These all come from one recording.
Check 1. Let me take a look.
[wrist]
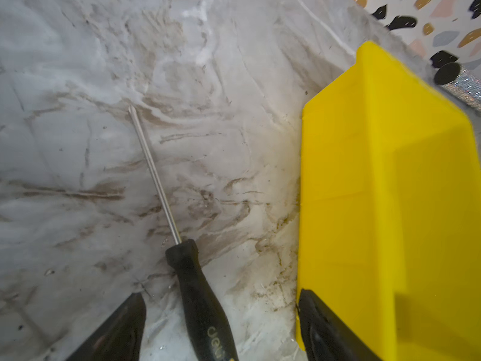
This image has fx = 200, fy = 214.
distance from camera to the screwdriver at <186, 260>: 12.8 cm
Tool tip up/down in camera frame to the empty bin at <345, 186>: up
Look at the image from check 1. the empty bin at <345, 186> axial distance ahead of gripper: 6.8 cm
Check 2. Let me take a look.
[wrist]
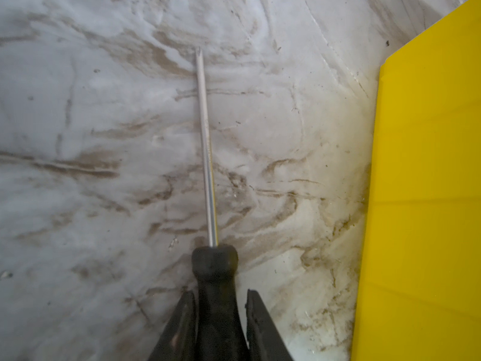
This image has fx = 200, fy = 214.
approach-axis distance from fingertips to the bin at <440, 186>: 2.3 cm
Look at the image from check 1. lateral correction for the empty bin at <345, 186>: right 8.9 cm
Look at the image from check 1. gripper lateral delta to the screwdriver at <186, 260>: left 2.3 cm
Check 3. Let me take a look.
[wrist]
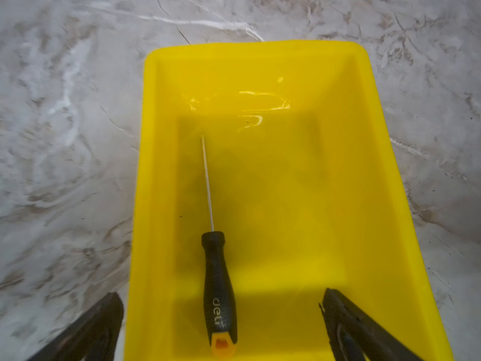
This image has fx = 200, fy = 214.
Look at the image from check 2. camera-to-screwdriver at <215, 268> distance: 9.0 cm
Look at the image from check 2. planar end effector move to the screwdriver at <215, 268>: left 0.3 cm, then up 1.6 cm
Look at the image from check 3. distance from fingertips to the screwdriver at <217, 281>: 8.1 cm
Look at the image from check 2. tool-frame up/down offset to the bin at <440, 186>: up 4.2 cm
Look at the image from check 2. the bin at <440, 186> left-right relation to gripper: right
